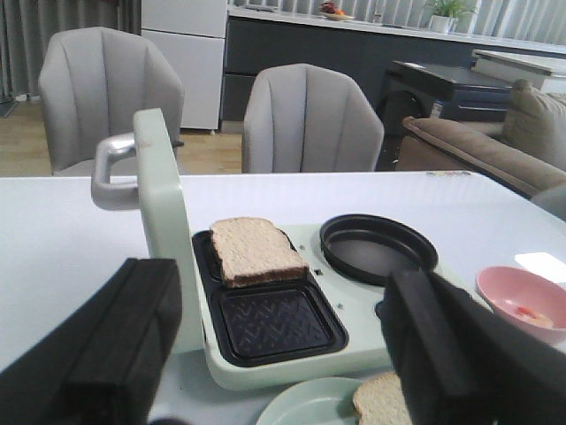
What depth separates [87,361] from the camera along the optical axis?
7.3cm

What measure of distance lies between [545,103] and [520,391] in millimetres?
2144

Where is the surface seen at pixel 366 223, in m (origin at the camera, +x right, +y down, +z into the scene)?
(0.130, 0.048, 0.681)

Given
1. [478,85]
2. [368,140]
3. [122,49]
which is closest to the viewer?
[368,140]

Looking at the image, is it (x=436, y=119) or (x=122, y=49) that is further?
(x=436, y=119)

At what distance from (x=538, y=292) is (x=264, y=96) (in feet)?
3.236

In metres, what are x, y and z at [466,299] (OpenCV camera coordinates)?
(0.037, 0.022, 0.089)

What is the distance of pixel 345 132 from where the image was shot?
1481mm

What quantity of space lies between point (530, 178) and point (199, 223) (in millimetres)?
1243

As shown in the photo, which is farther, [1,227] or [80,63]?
[80,63]

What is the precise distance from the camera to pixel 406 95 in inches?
92.01

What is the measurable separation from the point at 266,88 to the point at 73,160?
762 millimetres

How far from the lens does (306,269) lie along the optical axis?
1.768 feet

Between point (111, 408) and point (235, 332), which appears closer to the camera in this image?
point (111, 408)

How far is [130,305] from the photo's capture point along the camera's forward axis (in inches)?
3.53

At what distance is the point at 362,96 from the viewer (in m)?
1.460

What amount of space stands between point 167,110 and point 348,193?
97.9 cm

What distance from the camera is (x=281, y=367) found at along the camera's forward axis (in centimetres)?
41.5

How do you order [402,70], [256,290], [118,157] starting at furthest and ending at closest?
[402,70], [256,290], [118,157]

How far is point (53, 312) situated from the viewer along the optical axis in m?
0.518

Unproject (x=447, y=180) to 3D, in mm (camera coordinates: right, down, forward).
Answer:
(413, -32, 1096)

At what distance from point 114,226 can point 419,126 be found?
156.9 cm

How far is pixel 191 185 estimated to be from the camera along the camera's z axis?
0.877 meters
